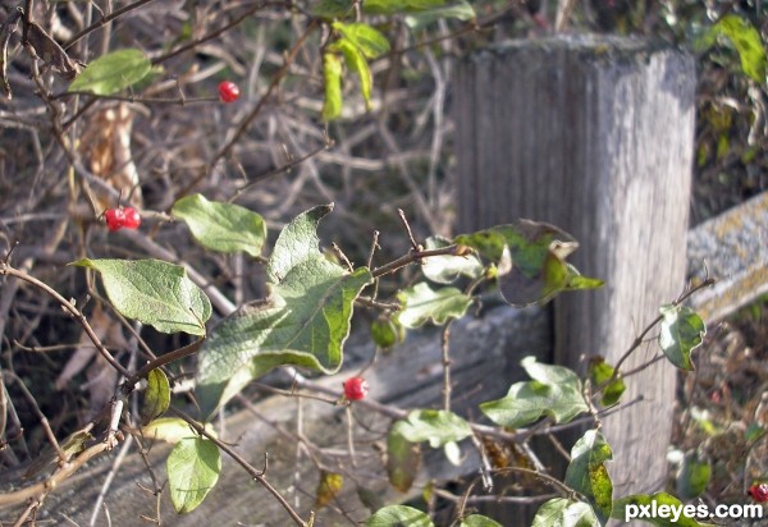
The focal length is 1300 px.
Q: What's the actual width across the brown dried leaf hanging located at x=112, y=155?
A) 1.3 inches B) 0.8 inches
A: B
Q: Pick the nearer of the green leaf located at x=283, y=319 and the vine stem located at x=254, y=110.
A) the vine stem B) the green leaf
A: B
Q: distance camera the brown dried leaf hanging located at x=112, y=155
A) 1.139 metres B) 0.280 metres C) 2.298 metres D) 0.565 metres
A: D
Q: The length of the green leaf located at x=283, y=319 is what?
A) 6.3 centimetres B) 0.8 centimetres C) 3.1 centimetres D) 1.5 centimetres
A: A
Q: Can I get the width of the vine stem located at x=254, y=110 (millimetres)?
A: 3 millimetres
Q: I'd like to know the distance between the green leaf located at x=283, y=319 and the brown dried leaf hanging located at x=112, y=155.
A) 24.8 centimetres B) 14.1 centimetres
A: A
